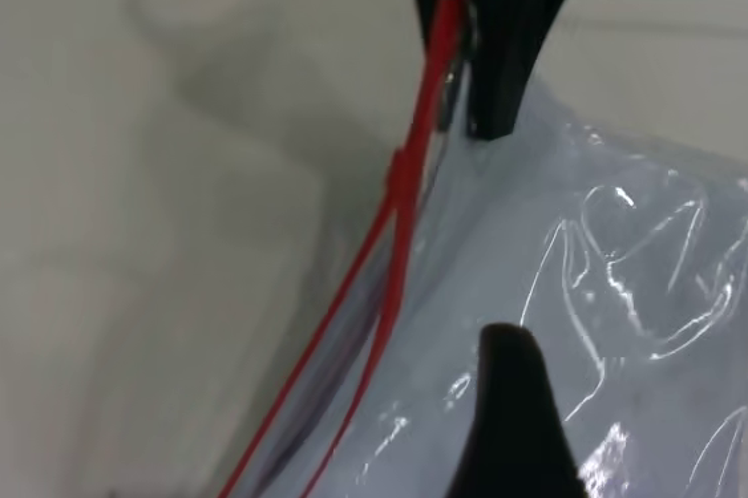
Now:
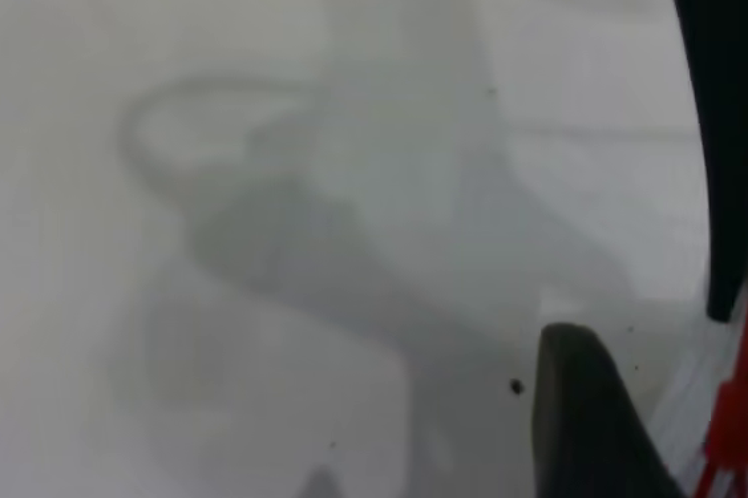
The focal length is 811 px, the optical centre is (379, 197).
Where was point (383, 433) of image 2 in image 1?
[287, 272]
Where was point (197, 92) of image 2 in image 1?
[156, 20]
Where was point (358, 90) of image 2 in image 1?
[285, 18]
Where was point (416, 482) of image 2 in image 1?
[308, 305]
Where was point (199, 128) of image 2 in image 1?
[158, 49]
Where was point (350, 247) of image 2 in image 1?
[270, 140]
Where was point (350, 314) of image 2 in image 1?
[267, 189]
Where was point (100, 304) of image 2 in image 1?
[82, 179]
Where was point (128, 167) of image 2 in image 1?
[103, 80]
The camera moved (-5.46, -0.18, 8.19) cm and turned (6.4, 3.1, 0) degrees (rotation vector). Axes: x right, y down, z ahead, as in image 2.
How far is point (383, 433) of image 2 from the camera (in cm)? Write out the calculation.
Match in image 1: (287, 272)
Lens distortion: small
Without the rotation = (287, 272) rotated by (-6.4, -3.1, 0) degrees = (240, 366)
Disparity in x = 240 - 383 = -143 px
Pixels from centre = 240 - 379 = -139 px
Depth = (focal length · move right - pixels from centre · move ahead) / disparity = (811 · (-5.46) - (-139) · 8.19) / (-143) = (-4428.06 - (-1138.41)) / (-143) = -3289.65 / (-143) = 23.0 cm
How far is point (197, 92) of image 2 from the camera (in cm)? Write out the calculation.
Match in image 1: (156, 20)
Lens distortion: small
Without the rotation = (156, 20) rotated by (-6.4, -3.1, 0) degrees = (113, 111)
Disparity in x = 113 - 197 = -84 px
Pixels from centre = 113 - 379 = -266 px
Depth = (focal length · move right - pixels from centre · move ahead) / disparity = (811 · (-5.46) - (-266) · 8.19) / (-84) = (-4428.06 - (-2178.54)) / (-84) = -2249.52 / (-84) = 26.8 cm
